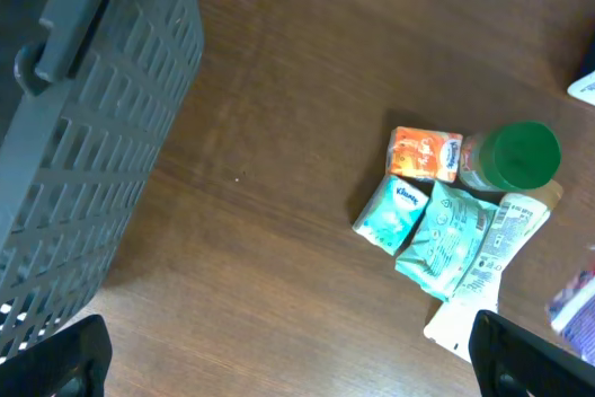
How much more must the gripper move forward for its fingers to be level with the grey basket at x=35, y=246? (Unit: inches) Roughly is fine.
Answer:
4 inches from the fingertips.
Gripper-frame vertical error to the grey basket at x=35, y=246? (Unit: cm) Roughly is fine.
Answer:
The up/down move of the end effector in its own frame that lines it up with the grey basket at x=35, y=246 is 4 centimetres down.
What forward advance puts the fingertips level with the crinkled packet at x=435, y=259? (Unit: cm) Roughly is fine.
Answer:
Approximately 25 centimetres.
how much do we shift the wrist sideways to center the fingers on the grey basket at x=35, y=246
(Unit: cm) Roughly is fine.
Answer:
Roughly 15 centimetres to the left.
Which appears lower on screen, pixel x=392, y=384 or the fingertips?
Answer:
Pixel x=392, y=384 is lower in the picture.
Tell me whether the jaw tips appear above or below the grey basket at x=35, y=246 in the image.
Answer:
The jaw tips appear below the grey basket at x=35, y=246 in the image.
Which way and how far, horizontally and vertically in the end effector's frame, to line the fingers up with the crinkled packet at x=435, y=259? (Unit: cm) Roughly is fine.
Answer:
Move 15 centimetres to the right and 15 centimetres down.
